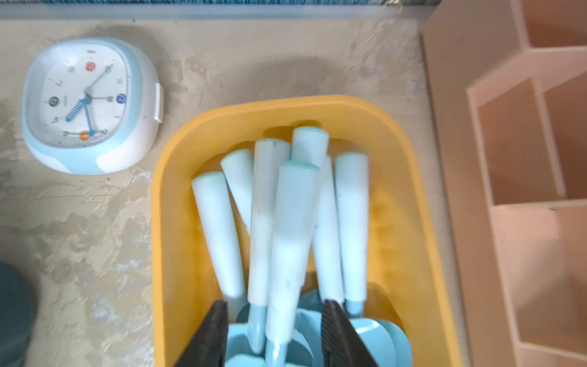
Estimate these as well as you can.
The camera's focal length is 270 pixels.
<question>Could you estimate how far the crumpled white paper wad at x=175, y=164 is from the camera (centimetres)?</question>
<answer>I'd need a view that shows the crumpled white paper wad, and this one doesn't.</answer>
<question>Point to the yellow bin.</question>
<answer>x=163, y=244</answer>
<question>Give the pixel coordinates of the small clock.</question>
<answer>x=91, y=106</answer>
